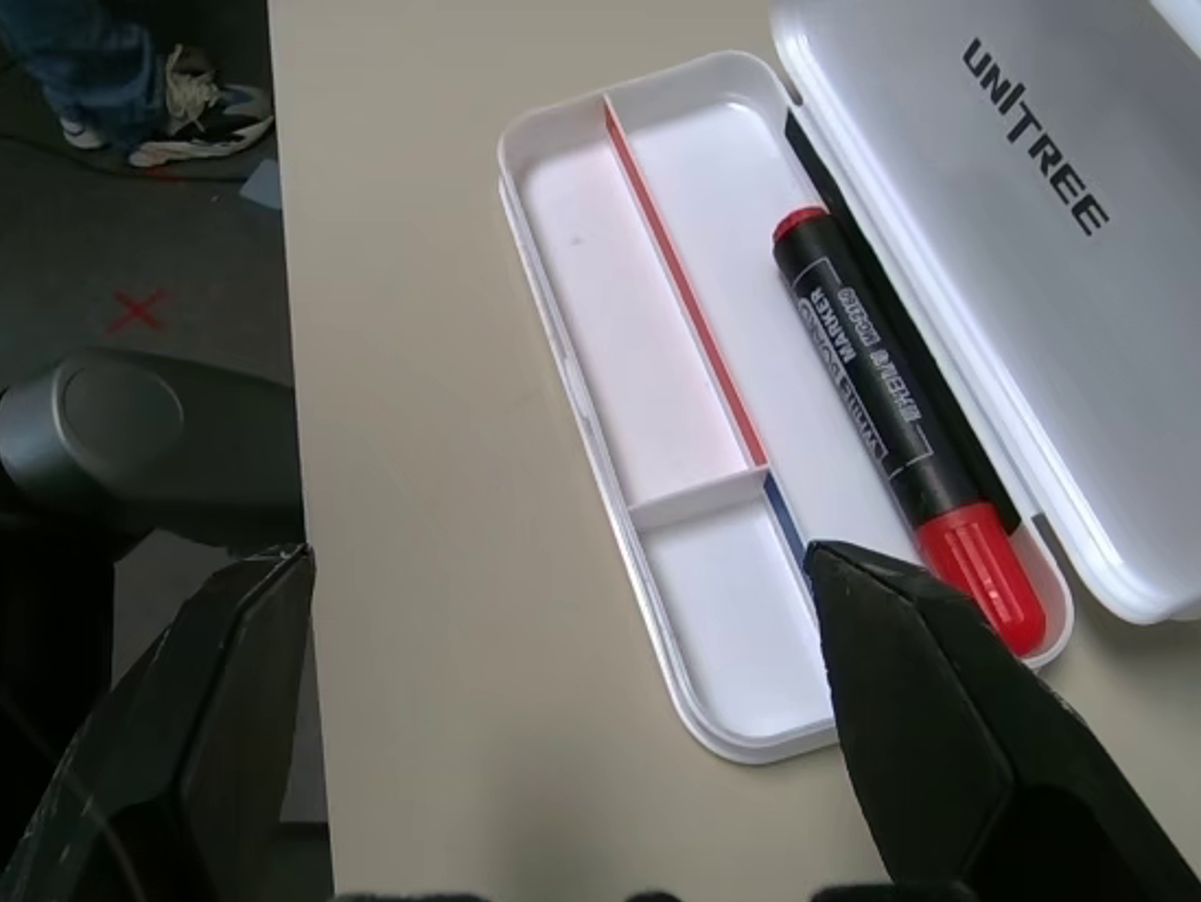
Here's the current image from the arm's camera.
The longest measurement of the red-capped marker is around 12 cm.
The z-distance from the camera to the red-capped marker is 19 cm.
